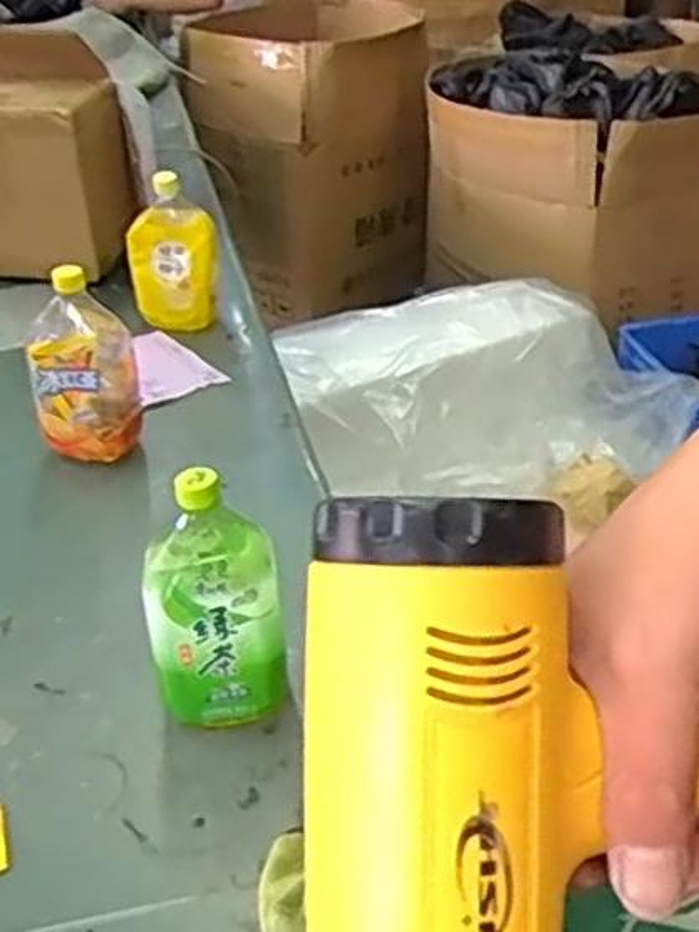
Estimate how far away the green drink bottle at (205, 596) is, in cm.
81.6
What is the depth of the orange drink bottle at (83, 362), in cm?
116.8
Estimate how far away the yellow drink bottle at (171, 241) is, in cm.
143.2
